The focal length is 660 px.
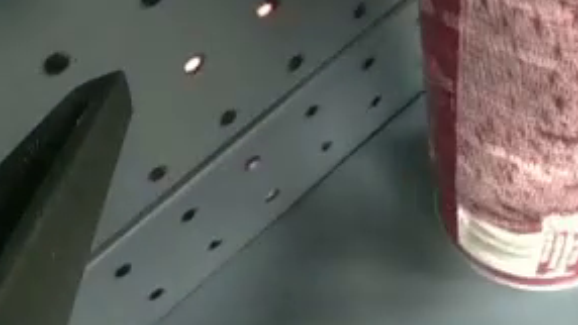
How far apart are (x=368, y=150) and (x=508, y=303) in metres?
0.073

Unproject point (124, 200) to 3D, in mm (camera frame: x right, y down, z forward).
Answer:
(-43, 10, 180)

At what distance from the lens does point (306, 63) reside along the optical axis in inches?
7.58

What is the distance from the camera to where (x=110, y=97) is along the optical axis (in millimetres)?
118

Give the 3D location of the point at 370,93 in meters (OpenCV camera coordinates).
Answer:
(0.029, -0.024, 0.227)

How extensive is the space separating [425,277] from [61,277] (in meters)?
0.141

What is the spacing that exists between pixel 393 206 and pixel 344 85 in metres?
0.048

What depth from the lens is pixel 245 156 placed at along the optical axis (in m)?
0.202

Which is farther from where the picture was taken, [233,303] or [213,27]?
[233,303]

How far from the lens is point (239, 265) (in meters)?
0.232

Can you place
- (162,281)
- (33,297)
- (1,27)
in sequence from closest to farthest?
(33,297) < (1,27) < (162,281)

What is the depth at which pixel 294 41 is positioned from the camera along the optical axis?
0.183 m

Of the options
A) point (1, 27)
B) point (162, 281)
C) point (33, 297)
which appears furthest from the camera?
point (162, 281)

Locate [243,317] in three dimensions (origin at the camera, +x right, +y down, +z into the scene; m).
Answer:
(-0.015, 0.052, 0.223)

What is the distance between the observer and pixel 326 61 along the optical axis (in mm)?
200

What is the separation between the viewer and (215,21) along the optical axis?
16.0 centimetres

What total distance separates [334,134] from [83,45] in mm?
106

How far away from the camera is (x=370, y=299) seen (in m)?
0.216

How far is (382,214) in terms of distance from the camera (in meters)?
0.230

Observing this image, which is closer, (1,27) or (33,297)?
(33,297)

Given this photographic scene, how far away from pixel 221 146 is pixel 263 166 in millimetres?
23

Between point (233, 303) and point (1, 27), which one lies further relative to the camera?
point (233, 303)

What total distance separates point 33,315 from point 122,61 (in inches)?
2.83
